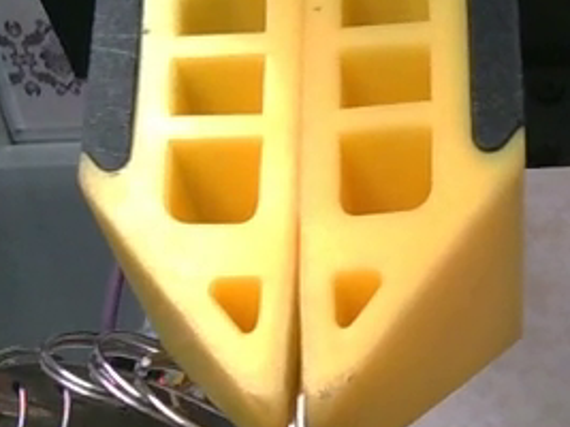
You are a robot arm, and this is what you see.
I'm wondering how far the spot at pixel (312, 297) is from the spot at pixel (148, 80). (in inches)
1.3 inches

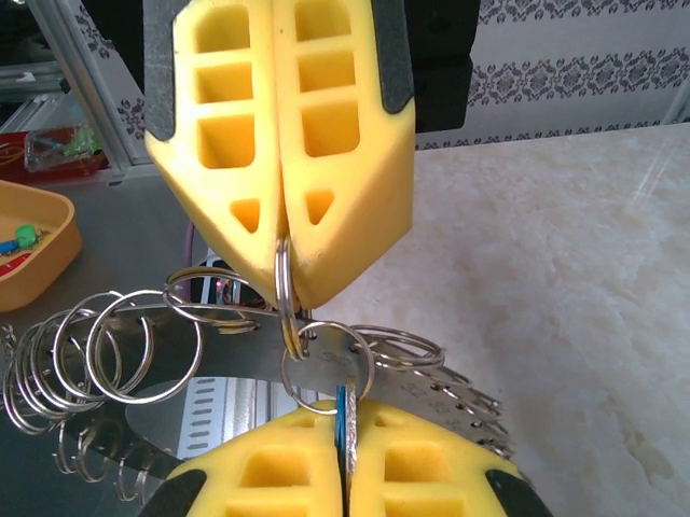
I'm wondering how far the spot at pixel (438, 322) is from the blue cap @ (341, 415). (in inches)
15.8 inches

